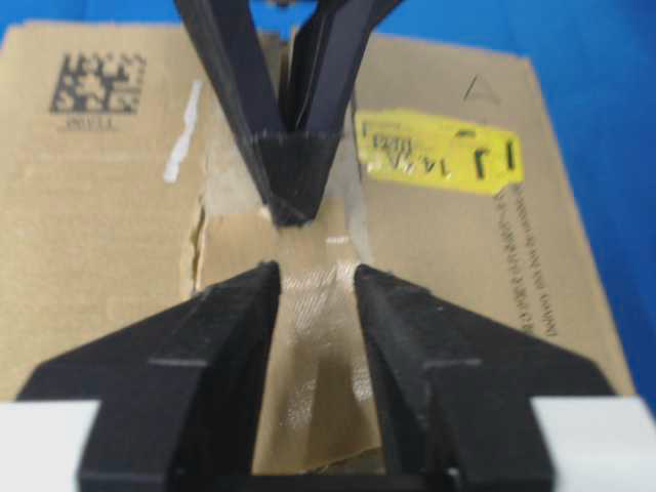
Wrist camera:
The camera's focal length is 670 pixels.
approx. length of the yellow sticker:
59 millimetres
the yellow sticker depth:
232 millimetres
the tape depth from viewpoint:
188 millimetres
